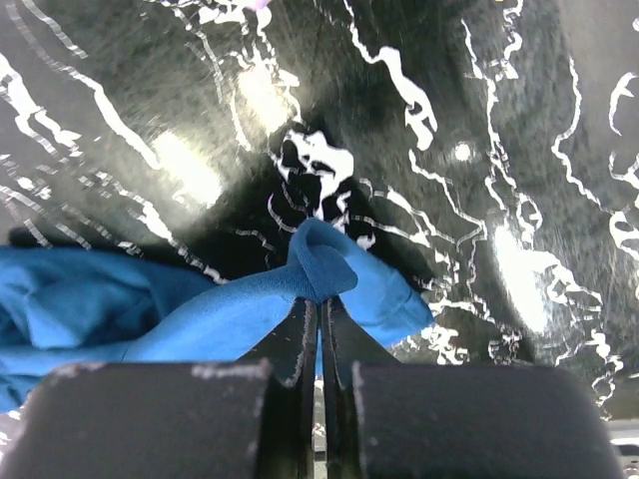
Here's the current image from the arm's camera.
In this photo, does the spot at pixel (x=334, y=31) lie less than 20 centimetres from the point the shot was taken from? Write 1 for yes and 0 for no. 1
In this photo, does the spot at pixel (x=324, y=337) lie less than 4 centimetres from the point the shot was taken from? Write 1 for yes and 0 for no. 0
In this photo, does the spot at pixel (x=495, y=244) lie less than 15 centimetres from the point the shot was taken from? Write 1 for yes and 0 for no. 0
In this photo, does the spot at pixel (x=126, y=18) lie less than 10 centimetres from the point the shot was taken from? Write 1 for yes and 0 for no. 0
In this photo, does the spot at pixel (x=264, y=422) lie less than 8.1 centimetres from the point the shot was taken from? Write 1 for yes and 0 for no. 1
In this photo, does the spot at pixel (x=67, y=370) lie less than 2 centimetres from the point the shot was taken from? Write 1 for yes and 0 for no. 0
